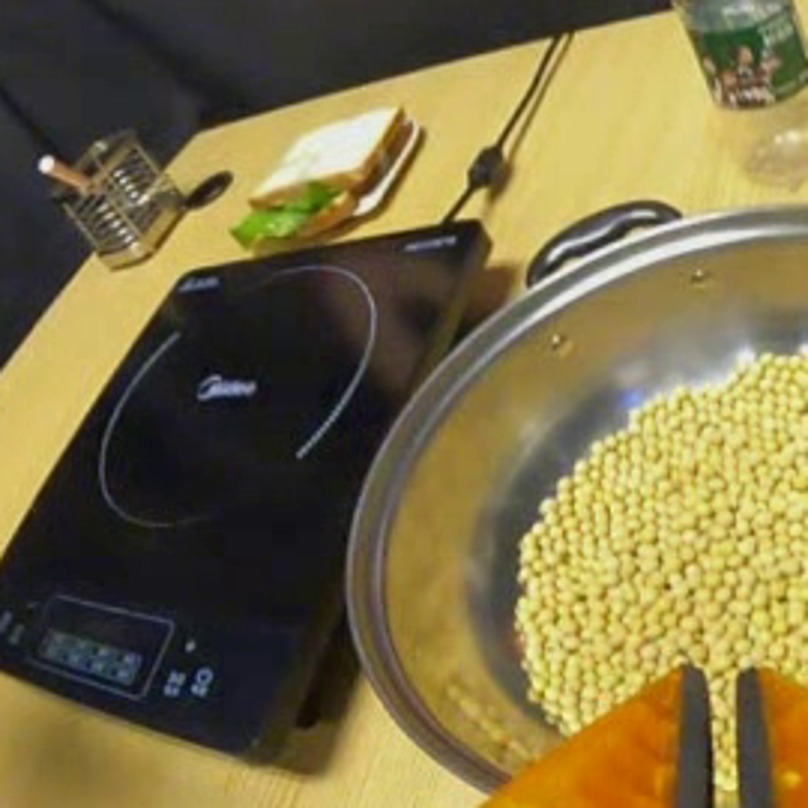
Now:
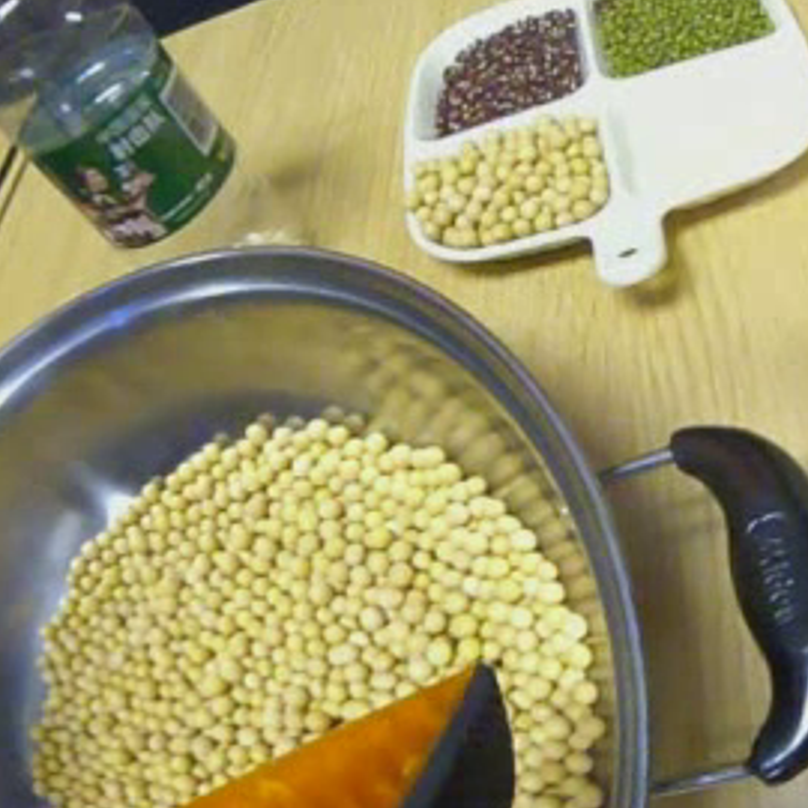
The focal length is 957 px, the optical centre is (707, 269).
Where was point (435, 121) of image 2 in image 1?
out of view
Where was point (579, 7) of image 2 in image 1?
out of view
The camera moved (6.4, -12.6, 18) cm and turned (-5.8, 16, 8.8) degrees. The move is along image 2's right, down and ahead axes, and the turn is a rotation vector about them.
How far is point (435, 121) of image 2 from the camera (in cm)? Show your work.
Match in image 1: out of view, so can't triangulate
Depth by eye ≈ 38.0 cm
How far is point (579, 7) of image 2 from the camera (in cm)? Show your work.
Match in image 1: out of view, so can't triangulate
Depth by eye ≈ 40.6 cm
